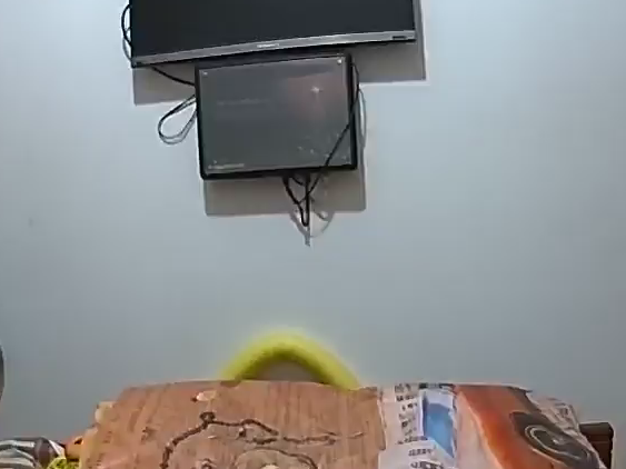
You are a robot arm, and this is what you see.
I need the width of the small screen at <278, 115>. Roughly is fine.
Approximately 0.39 m.
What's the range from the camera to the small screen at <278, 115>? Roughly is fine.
Approximately 1.63 m.
